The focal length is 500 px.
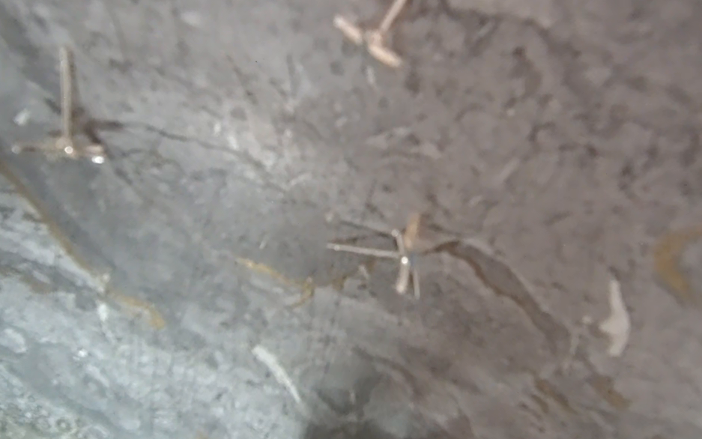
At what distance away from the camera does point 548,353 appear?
0.257 feet

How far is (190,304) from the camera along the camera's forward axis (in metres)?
0.087

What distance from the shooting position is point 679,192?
0.201ft

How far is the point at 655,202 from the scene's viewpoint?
6.2 cm

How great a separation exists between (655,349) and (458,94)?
0.048 meters

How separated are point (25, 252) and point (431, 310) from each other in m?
0.069

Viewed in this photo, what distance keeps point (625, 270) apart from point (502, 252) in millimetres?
17

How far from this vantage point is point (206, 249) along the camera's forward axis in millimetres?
80

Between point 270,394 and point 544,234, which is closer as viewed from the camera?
point 544,234

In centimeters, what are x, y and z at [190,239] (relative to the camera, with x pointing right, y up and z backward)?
(-2.5, -0.3, -7.9)

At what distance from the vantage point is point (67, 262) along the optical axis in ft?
0.285

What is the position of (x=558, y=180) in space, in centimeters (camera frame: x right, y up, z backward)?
(2.6, 0.5, -6.3)

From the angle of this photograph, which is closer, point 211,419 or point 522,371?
point 522,371

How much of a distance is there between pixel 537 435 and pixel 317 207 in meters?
0.055

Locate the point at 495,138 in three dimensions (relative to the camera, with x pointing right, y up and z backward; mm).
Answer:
(18, 10, -62)

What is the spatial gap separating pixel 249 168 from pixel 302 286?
20mm

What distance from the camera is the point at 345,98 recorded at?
0.206 ft

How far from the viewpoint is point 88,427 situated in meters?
0.112

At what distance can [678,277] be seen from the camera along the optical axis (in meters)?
0.067

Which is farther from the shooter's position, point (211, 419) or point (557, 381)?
point (211, 419)

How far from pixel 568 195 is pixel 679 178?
1.3 cm
